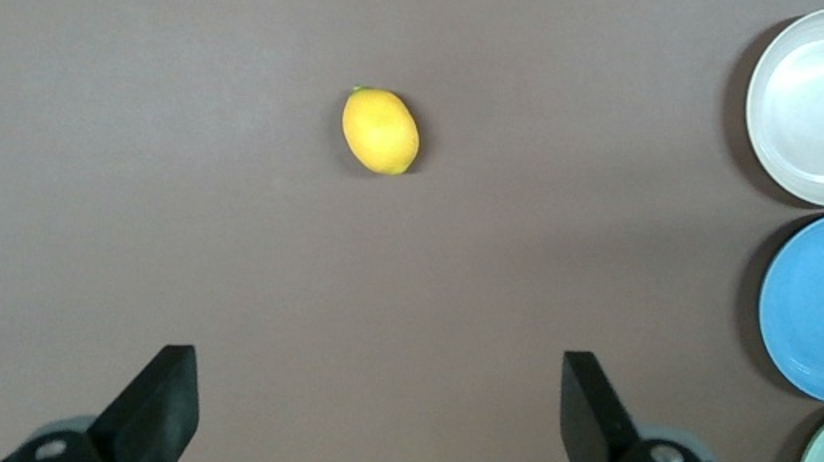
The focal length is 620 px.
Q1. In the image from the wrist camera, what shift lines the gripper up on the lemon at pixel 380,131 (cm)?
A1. Left: 2.6 centimeters; up: 4.1 centimeters

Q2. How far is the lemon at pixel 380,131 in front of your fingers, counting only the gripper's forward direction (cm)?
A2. About 40.9 centimeters

